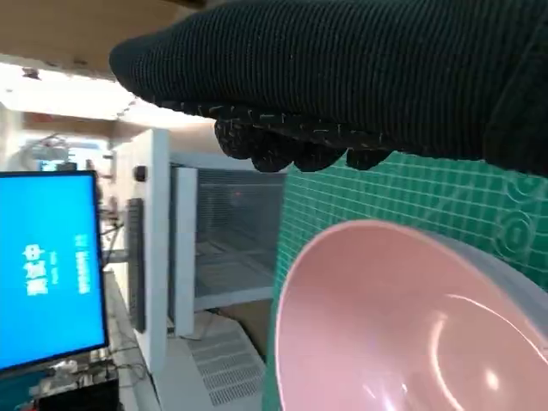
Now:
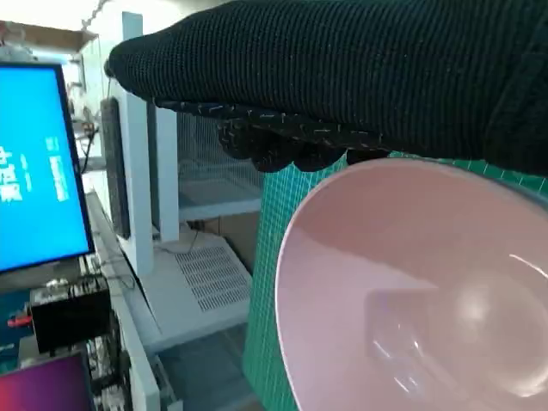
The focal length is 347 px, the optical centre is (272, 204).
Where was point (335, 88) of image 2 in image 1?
on the gripper
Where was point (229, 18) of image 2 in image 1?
on the gripper
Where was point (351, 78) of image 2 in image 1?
on the gripper
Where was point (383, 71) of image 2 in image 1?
on the gripper
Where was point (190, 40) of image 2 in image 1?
on the gripper
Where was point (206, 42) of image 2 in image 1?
on the gripper
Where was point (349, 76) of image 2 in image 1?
on the gripper
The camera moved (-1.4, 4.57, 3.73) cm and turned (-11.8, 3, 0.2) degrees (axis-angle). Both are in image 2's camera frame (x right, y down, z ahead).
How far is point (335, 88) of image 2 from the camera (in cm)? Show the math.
Same point in image 1: it moves with the camera, so can't triangulate
Estimated depth: about 6.3 cm
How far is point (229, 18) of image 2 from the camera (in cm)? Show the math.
Same point in image 1: it moves with the camera, so can't triangulate
Estimated depth: about 6.9 cm
